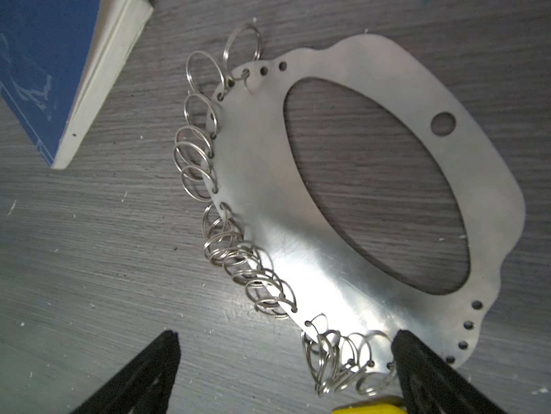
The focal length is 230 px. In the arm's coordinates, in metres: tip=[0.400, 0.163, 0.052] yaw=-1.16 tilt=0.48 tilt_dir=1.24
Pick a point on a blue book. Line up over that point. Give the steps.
Blue book: pixel (51, 49)
Spot straight below the gripper: (309, 297)
Gap right in the picture ≈ -0.152 m
Gap up in the picture ≈ 0.132 m
Picture right, in the arm's axes = (cos(yaw), sin(yaw)) = (cos(-1.16), sin(-1.16)) = (0.399, -0.917)
Picture up, in the arm's axes = (-sin(yaw), cos(yaw)) = (0.917, 0.399)
Move = gap right × picture right + gap up × picture up = -0.152 × (0.399, -0.917) + 0.132 × (0.917, 0.399) = (0.060, 0.192) m
New position = tip + move = (0.400, 0.163) + (0.060, 0.192) = (0.460, 0.355) m
Length of the move = √(0.060² + 0.192²) = 0.201 m
Lined up before the move (within 0.02 m)? 0.201 ≥ 0.02, so no
